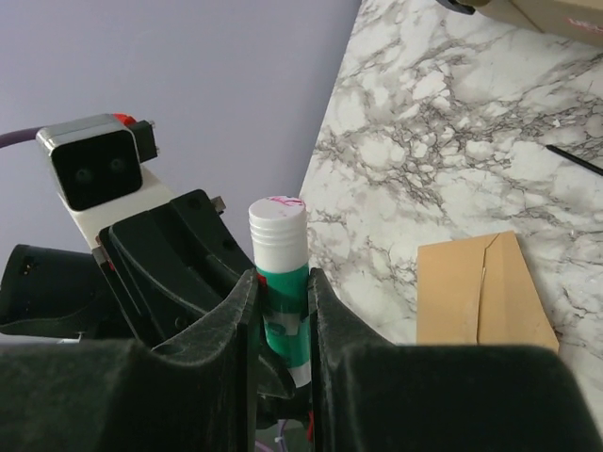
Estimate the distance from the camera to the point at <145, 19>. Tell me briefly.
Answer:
Around 0.62 metres.
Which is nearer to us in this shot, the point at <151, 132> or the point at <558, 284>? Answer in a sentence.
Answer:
It's the point at <151, 132>.
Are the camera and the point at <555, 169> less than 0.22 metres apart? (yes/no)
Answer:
no
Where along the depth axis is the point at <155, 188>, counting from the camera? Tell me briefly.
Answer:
Around 0.22 metres.
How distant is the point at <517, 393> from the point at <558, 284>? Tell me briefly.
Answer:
Estimated: 0.37 metres.
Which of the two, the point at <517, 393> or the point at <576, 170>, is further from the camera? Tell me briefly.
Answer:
The point at <576, 170>, I'd say.
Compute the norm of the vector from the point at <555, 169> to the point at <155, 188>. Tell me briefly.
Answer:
roughly 0.36 metres
